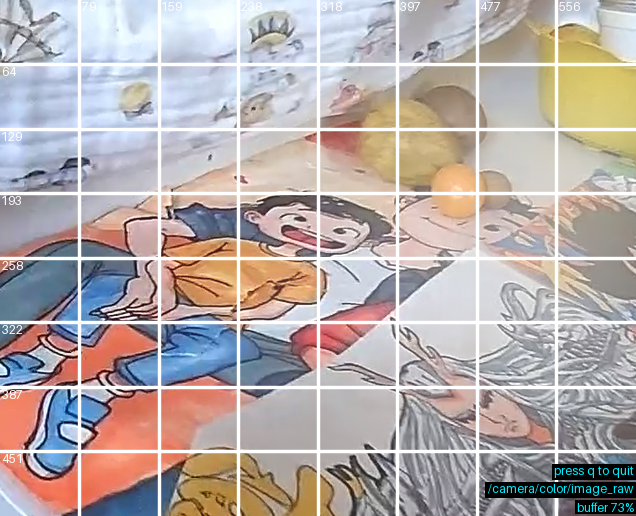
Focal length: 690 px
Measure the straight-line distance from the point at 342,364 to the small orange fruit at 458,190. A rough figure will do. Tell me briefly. Approximately 18 cm.
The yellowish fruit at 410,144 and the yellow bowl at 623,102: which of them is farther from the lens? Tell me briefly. Probably the yellow bowl.
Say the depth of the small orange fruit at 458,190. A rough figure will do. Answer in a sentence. The camera is 40 cm from the small orange fruit at 458,190.
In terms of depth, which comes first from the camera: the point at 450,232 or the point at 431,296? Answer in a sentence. It's the point at 431,296.
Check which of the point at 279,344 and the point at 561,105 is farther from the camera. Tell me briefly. Looks like the point at 561,105.
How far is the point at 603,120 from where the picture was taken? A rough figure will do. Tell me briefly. Roughly 56 cm from the viewpoint.
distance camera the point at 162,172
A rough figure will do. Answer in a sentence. It's roughly 36 cm from the lens.
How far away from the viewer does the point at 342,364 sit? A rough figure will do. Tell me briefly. Roughly 26 cm from the viewpoint.
